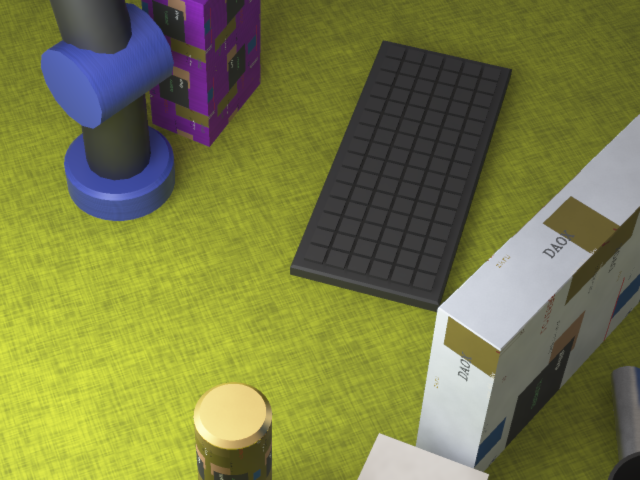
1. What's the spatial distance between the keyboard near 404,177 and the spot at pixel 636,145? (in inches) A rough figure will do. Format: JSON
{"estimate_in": 10}
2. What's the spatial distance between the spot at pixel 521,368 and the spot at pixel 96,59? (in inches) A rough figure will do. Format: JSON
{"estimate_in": 16}
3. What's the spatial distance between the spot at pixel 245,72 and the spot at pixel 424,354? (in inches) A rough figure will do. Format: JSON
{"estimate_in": 13}
